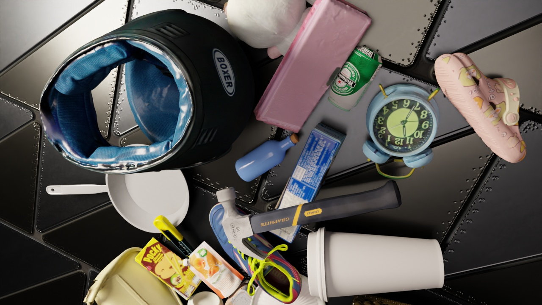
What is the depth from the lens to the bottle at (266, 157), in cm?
72.5
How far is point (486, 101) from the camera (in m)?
0.53
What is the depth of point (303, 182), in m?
0.69
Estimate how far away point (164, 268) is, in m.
0.86
